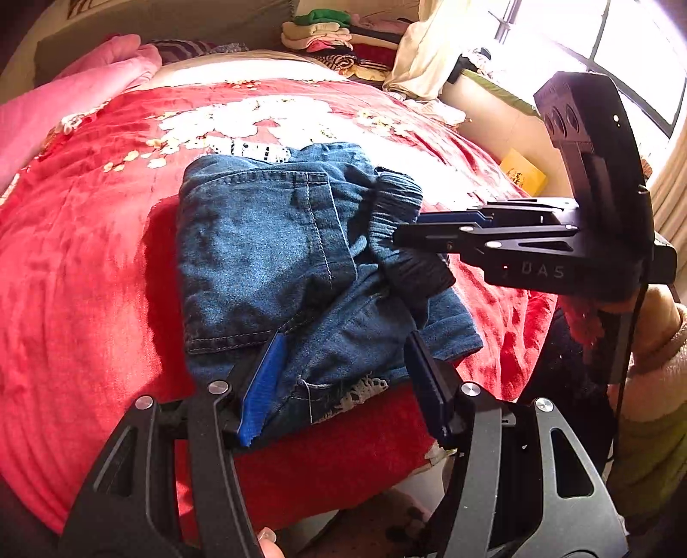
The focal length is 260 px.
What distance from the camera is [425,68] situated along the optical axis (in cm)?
129.3

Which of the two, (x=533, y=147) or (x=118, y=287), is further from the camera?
(x=533, y=147)

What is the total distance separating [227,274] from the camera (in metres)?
0.119

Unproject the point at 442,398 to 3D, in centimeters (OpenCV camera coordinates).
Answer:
(3.1, 3.9, 7.3)

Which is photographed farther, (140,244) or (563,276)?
(140,244)

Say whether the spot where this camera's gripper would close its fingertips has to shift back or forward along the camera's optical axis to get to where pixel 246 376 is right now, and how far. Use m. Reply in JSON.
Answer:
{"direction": "back", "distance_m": 0.048}

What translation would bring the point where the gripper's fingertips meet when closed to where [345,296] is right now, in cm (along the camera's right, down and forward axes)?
(0.2, -2.4, -0.3)

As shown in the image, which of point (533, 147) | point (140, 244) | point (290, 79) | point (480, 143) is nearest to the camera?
point (140, 244)

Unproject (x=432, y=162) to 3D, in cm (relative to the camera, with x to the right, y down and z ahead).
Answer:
(12.9, -16.1, 34.3)

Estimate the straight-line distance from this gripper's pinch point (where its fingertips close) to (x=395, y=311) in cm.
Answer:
3.3

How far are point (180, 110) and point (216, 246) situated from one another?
39.5 cm

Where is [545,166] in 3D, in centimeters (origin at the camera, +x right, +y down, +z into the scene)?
(118.0, -62.8, 111.6)

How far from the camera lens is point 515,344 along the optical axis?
196mm

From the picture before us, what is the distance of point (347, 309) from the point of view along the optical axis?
0.413ft

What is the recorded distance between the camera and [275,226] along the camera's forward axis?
5.48 inches

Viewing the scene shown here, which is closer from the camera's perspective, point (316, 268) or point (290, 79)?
point (316, 268)

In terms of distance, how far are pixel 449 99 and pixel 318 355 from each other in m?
2.092

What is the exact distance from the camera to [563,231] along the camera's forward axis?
0.096 meters

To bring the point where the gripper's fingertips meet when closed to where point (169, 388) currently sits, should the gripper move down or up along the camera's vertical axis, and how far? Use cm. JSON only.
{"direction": "down", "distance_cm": 2.7}

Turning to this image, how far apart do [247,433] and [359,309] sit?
0.078 meters

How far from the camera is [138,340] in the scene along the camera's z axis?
0.118 metres

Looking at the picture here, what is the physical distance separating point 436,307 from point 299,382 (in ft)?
0.353

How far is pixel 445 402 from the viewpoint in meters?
0.071

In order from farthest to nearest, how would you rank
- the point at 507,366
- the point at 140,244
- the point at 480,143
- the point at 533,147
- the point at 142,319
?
the point at 480,143, the point at 533,147, the point at 507,366, the point at 140,244, the point at 142,319

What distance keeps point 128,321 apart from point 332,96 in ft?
1.827

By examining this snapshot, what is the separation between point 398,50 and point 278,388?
2.034 m

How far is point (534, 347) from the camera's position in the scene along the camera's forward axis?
0.629 feet
